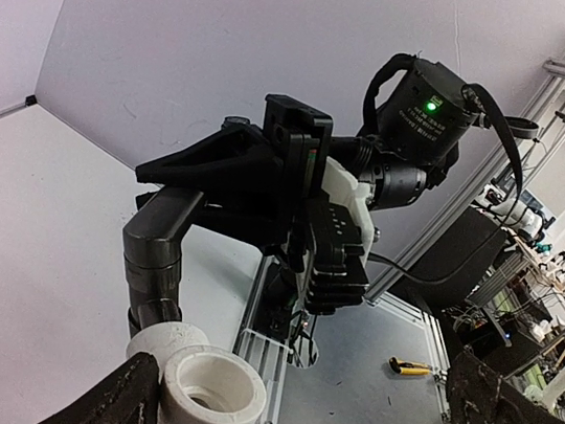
Work out how far left or right the white fitting @ (215, 397) is from the claw. (Unit: cm) Roughly is fine. Answer: left: 3
Let me know the depth of the white fitting @ (215, 397). (Unit: cm) Roughly is fine. Answer: 10
